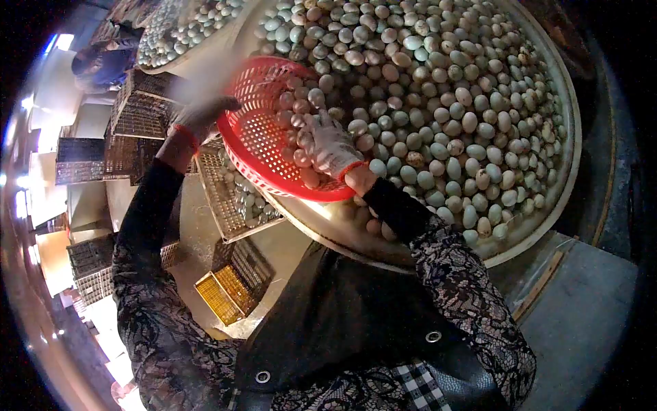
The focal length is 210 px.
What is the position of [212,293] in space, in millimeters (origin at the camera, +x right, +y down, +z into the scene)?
(-913, 677, 1442)

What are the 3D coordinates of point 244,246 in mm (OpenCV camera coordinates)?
(-593, 260, 1461)

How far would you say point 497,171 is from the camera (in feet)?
1.177

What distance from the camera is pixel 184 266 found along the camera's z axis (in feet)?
5.296

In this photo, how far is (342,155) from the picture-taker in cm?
36.8

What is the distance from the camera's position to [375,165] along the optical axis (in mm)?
454

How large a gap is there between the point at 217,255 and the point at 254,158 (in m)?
1.356

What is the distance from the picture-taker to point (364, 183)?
1.169 feet

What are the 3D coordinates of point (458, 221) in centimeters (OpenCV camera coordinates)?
(31.2, 2.4, 41.7)

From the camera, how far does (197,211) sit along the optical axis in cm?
150.8

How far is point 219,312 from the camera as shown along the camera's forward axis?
141.8cm

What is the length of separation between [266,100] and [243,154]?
18.7 cm

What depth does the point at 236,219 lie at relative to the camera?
87.3 centimetres

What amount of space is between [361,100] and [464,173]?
311 mm

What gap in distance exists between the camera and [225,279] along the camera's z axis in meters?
1.426

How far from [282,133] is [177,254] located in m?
1.773
